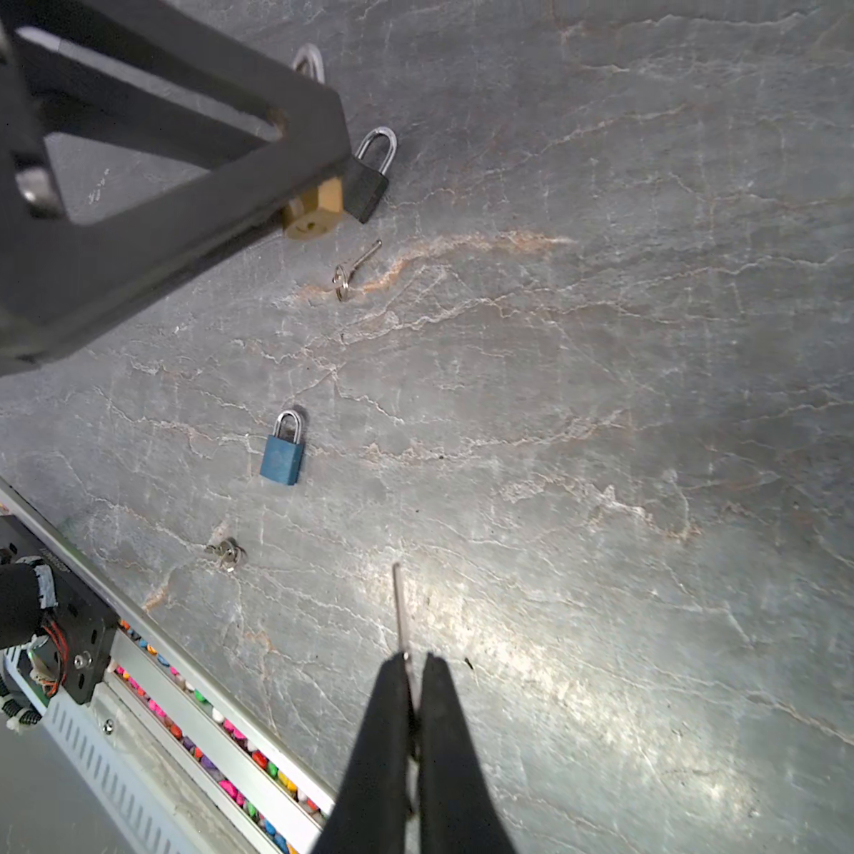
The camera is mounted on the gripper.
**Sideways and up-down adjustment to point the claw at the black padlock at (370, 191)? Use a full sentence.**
Depth aside, aligning with the black padlock at (370, 191) needs a move of 19 mm to the left and 69 mm up.

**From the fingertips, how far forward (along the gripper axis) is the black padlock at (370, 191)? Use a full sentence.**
To be level with the black padlock at (370, 191), the gripper must still advance 247 mm.

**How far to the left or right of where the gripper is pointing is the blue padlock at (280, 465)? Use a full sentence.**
The lateral offset of the blue padlock at (280, 465) from the gripper fingertips is 76 mm to the left.

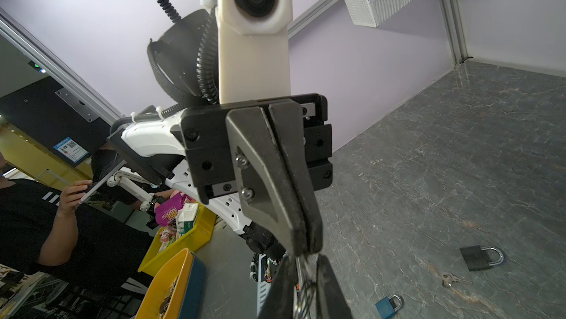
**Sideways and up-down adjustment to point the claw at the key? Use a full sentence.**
Depth aside, aligning with the key needs a move of 235 mm to the right and 242 mm down.

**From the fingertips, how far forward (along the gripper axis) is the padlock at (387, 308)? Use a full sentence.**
To be level with the padlock at (387, 308), the gripper must still advance 141 mm.

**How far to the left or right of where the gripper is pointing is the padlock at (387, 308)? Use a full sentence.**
The lateral offset of the padlock at (387, 308) from the gripper fingertips is 143 mm to the right.

